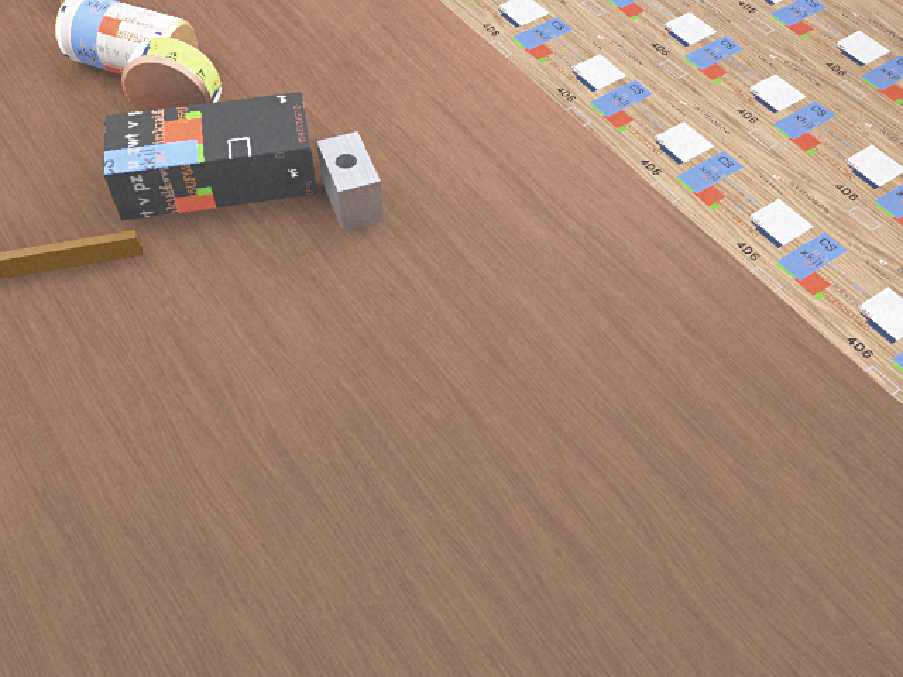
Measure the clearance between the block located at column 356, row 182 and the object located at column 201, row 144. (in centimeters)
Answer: 0.6
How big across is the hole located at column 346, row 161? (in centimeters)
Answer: 1.9
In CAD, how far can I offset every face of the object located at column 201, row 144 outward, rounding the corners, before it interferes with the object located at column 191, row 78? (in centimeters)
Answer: 1.9
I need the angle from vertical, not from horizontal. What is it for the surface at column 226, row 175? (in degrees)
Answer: 0
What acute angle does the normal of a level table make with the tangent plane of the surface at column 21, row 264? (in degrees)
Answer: 1
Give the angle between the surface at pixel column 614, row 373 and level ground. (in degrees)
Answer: 0
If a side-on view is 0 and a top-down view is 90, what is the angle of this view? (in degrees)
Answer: 54
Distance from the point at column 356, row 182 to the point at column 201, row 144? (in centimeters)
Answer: 14.0
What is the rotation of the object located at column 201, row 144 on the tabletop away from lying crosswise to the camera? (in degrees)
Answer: 11
